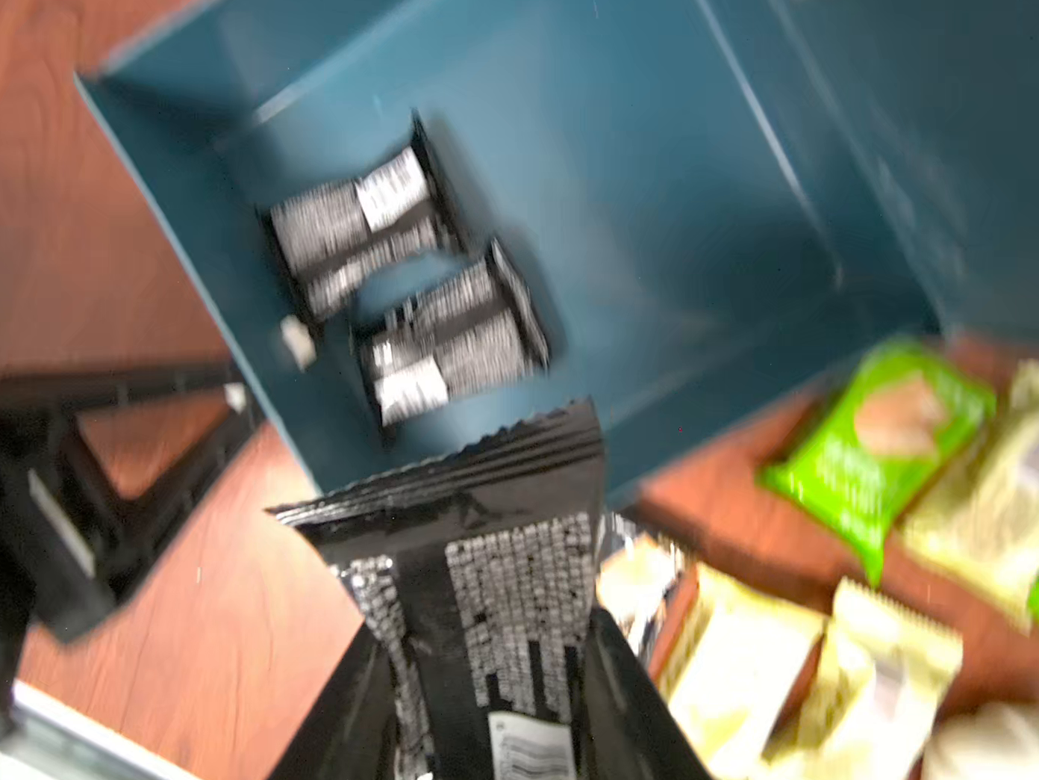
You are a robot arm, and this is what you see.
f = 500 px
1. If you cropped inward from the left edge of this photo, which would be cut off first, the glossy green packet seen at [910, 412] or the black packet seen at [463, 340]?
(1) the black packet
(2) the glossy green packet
1
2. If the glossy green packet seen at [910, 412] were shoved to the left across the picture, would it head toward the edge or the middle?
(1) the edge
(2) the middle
2
